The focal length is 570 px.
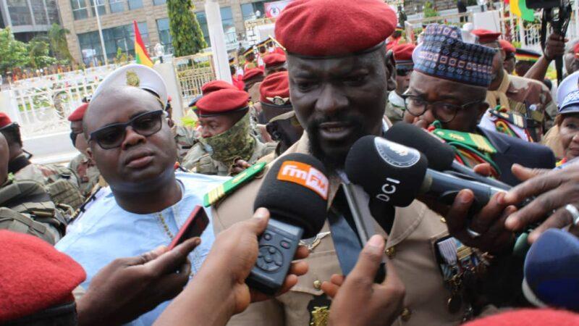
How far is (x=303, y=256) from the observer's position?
139cm

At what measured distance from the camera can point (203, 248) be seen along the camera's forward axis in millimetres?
2453

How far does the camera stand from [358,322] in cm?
130

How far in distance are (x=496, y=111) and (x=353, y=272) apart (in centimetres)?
283

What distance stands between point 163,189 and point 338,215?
1.30m

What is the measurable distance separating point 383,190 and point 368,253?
199mm

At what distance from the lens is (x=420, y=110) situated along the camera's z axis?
10.1ft

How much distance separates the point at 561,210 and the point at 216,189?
1207mm

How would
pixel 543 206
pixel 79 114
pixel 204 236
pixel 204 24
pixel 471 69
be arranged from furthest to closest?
pixel 204 24 > pixel 79 114 > pixel 471 69 > pixel 204 236 > pixel 543 206

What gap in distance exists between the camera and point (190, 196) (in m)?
2.76

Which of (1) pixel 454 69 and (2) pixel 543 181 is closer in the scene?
(2) pixel 543 181

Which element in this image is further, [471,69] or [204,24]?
[204,24]

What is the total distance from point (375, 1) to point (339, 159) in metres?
0.58

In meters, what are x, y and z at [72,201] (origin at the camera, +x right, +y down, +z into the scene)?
(-2.01, 0.36, 5.23)

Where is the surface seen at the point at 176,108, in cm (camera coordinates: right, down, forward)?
(-301, -145, 1505)

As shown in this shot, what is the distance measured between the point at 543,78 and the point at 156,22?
1911 inches

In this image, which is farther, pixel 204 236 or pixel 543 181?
pixel 204 236

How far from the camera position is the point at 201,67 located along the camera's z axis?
1967cm

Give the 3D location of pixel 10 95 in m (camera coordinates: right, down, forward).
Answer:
(-6.60, -1.60, 13.41)

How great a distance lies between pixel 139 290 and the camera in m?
1.75

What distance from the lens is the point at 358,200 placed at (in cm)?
153

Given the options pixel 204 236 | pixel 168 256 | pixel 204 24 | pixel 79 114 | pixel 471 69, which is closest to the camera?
pixel 168 256

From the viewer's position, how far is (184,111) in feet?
55.2
